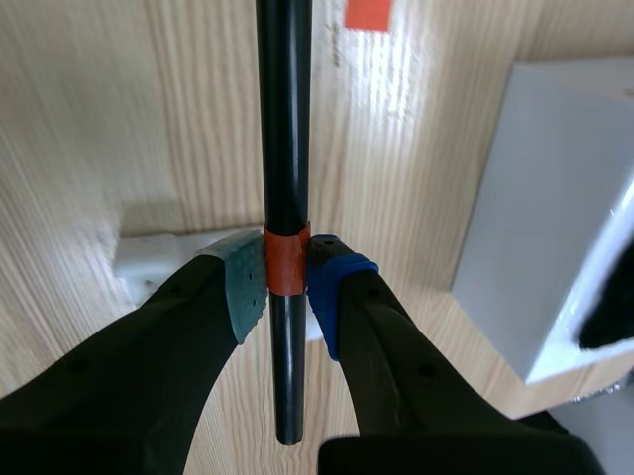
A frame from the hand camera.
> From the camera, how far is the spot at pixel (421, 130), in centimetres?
19.4 centimetres
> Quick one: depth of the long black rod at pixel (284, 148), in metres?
0.093 metres
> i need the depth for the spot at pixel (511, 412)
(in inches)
17.8 inches
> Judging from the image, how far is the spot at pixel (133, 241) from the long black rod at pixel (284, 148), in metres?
0.117 metres
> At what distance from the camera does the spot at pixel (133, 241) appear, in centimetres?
17.7 centimetres
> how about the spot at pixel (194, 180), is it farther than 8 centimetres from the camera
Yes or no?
yes
